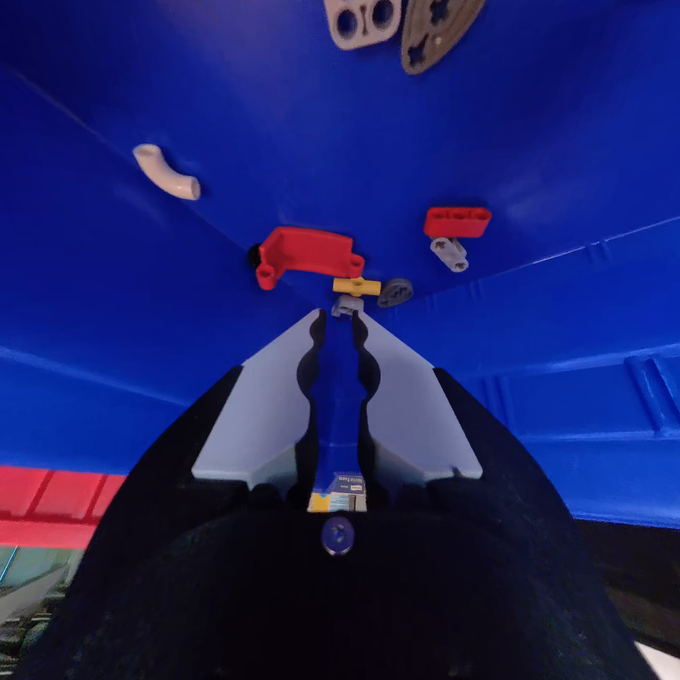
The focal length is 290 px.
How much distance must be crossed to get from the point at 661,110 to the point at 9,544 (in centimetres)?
36.3

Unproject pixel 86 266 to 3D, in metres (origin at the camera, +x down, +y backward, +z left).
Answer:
(-0.023, -0.091, 0.081)

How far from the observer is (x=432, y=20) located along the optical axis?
6.9 centimetres

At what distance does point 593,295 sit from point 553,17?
0.090 m

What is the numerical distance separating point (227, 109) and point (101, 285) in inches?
2.71

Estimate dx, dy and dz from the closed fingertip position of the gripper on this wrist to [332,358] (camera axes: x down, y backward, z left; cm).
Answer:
(2.6, -2.9, 0.5)

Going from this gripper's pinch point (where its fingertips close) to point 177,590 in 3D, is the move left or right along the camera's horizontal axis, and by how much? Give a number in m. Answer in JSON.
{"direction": "left", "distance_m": 0.025}

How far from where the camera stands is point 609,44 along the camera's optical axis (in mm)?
70

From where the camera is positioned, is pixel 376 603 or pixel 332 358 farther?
pixel 332 358

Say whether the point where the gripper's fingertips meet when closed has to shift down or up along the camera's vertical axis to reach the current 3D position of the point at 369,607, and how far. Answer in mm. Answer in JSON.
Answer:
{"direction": "down", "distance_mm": 54}

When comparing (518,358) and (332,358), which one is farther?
(332,358)

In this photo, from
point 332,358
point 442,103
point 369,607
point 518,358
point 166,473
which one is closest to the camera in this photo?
point 369,607

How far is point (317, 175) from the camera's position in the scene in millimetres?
106

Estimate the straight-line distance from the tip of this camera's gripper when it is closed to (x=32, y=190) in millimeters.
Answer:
117

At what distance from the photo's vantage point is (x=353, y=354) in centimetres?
18.1

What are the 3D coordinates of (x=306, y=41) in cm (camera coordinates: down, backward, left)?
(-7.7, -7.4, 0.9)

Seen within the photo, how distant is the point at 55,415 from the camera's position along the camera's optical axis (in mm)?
80

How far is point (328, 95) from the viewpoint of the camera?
3.31 inches

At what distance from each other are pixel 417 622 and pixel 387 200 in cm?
12.0

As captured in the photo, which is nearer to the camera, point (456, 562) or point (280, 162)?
point (456, 562)

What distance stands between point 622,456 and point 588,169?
9.6 centimetres

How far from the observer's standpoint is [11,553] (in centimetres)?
430.3

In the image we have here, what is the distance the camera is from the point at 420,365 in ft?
0.317

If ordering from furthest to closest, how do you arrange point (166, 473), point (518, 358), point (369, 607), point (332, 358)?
point (332, 358)
point (518, 358)
point (166, 473)
point (369, 607)

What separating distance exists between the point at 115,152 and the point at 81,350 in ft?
0.236

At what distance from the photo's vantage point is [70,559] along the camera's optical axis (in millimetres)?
4675

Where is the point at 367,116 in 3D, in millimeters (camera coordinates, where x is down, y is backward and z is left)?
(-69, -88, -8)
